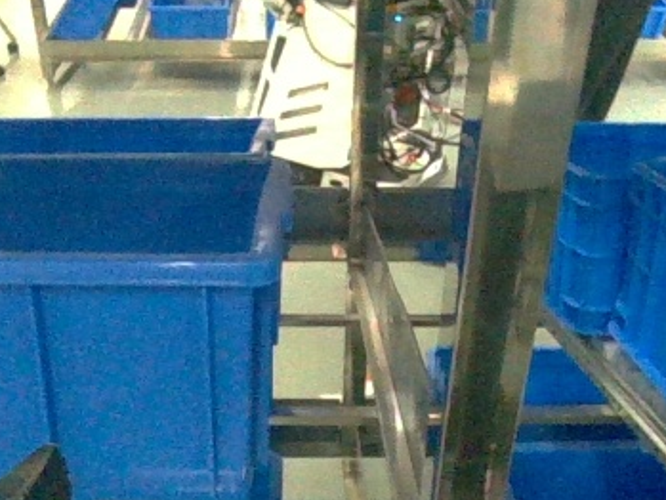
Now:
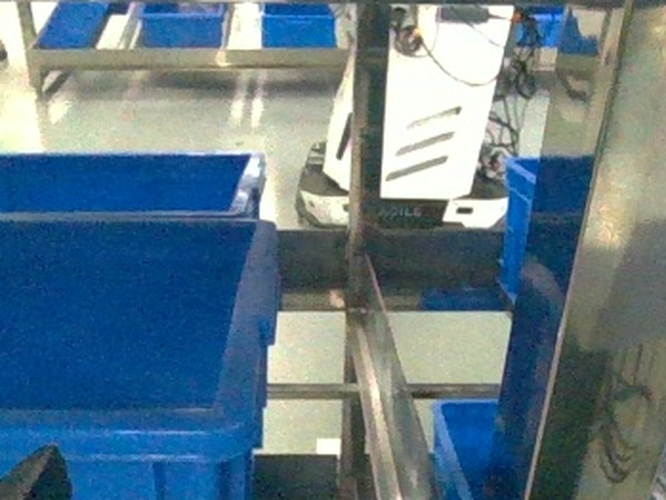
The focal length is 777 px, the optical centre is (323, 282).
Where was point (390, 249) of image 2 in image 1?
[387, 206]
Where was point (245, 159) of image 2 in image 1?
[257, 122]
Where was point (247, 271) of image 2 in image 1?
[267, 185]
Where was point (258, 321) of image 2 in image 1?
[278, 211]
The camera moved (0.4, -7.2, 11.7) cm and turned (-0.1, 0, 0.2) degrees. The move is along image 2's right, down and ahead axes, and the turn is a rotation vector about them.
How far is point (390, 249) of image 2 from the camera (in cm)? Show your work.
In image 1: (387, 206)
Lens distortion: small
With the camera's turn undone = (387, 206) rotated by (0.1, 0, -0.2) degrees = (387, 204)
Parallax in y = 204 − 249 = -45 px
Pixels from centre = 204 − 282 = -78 px
Depth = (focal length × move down − pixels from centre × move ahead) ÷ parallax = (777 × (-7.2) − (-78) × 11.7) ÷ (-45) = (-5594.4 − (-912.6)) ÷ (-45) = -4681.8 ÷ (-45) = 104.0 cm
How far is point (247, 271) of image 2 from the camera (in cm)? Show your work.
In image 1: (267, 185)
Lens distortion: small
With the camera's turn undone = (267, 185) rotated by (0.1, 0, -0.2) degrees = (267, 184)
Parallax in y = 184 − 271 = -87 px
Pixels from centre = 184 − 282 = -98 px
Depth = (focal length × move down − pixels from centre × move ahead) ÷ parallax = (777 × (-7.2) − (-98) × 11.7) ÷ (-87) = (-5594.4 − (-1146.6)) ÷ (-87) = -4447.8 ÷ (-87) = 51.1 cm
